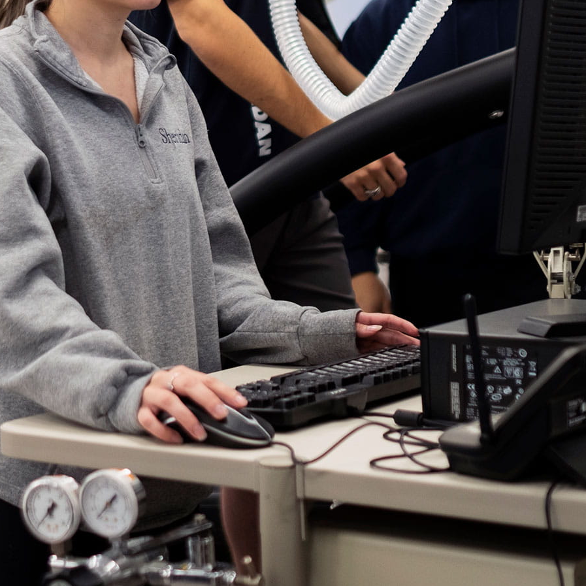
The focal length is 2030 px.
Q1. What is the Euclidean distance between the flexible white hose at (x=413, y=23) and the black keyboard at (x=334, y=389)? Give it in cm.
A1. 88

